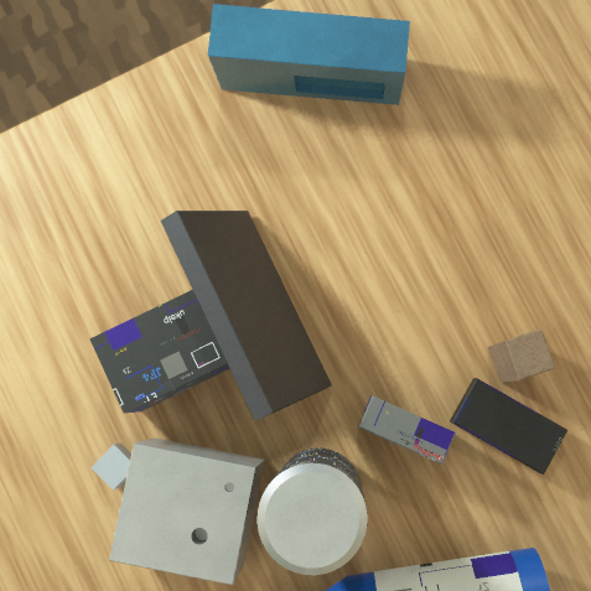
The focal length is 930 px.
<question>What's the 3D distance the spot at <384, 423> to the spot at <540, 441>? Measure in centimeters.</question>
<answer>10 cm</answer>
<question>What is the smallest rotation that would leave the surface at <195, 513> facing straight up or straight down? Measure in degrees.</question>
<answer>0 deg</answer>
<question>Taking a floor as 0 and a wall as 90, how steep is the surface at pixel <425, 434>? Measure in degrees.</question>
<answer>0 deg</answer>
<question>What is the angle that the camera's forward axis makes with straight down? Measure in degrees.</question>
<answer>7 deg</answer>
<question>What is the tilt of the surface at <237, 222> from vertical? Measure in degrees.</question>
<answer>25 deg</answer>
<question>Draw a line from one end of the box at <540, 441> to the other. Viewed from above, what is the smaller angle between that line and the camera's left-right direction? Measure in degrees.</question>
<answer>30 deg</answer>
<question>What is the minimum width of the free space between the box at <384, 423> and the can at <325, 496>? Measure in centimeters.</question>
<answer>2 cm</answer>
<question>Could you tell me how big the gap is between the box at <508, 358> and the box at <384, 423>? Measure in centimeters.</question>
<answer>4 cm</answer>
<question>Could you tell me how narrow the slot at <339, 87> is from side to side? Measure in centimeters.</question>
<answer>3 cm</answer>
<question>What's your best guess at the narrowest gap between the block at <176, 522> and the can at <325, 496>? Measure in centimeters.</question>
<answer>1 cm</answer>
